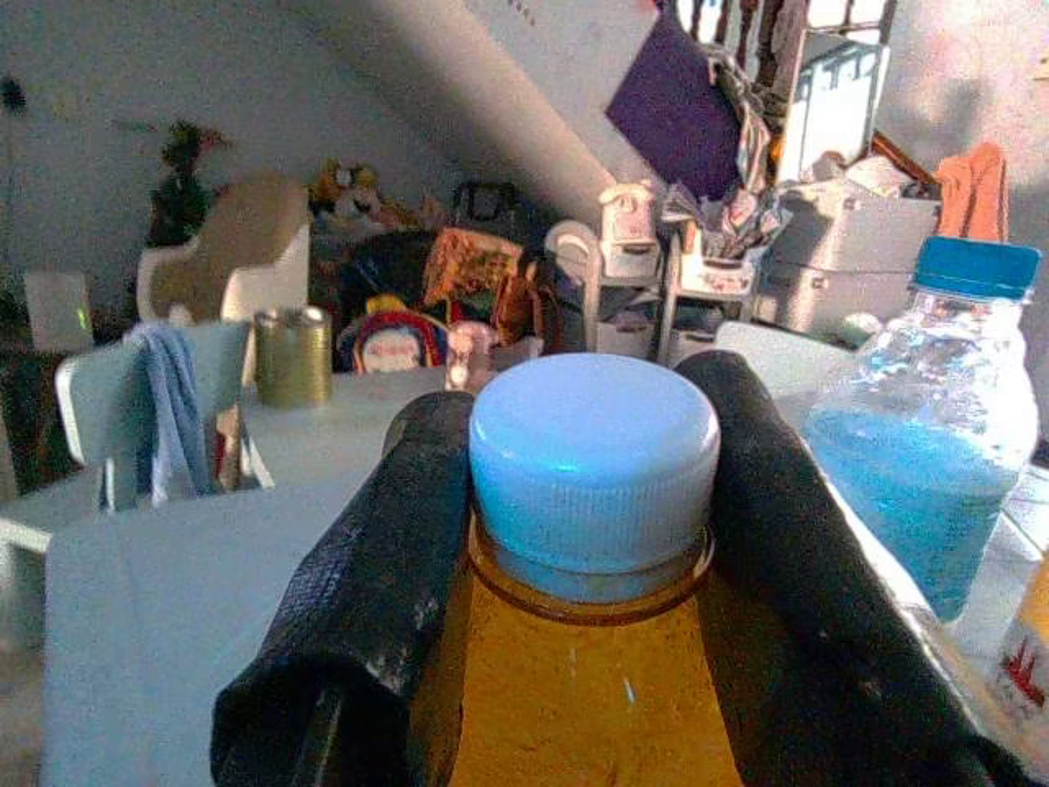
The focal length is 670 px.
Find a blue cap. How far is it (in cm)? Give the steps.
Pixel: (977, 268)
Edge pixels: (973, 295), (980, 241)
Apparent size = √((980 − 973)² + (295 − 241)²) = 54 px
True size ≈ 1.7 cm
Distance = focal length × true size / apparent size = 670 × 1.7 / 54 = 21.1 cm
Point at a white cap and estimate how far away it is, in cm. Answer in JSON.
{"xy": [594, 458], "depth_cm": 6.6}
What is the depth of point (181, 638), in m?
0.301
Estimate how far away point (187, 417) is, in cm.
106.3
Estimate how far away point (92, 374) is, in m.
0.966
